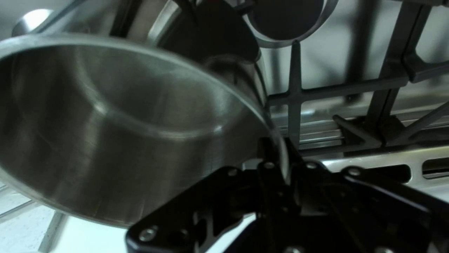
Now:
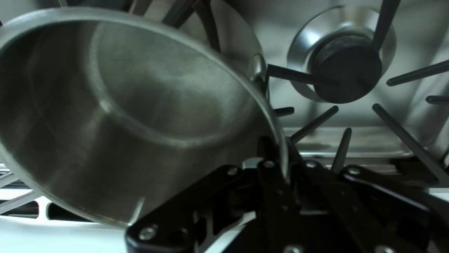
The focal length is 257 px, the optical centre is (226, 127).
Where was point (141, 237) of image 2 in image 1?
on the gripper
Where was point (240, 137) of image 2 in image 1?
moved
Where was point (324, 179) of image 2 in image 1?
on the gripper
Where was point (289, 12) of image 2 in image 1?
out of view
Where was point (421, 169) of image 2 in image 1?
out of view
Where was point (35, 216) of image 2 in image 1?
hidden
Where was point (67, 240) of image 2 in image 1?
hidden
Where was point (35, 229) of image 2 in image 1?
hidden
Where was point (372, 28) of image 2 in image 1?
out of view
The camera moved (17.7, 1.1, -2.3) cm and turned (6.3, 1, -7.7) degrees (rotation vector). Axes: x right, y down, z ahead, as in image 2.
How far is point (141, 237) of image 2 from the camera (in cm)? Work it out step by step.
In image 1: it moves with the camera, so can't triangulate
Depth ≈ 8.3 cm
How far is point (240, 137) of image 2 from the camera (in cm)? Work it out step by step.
In image 1: it moved, so can't triangulate
Depth ≈ 21.1 cm
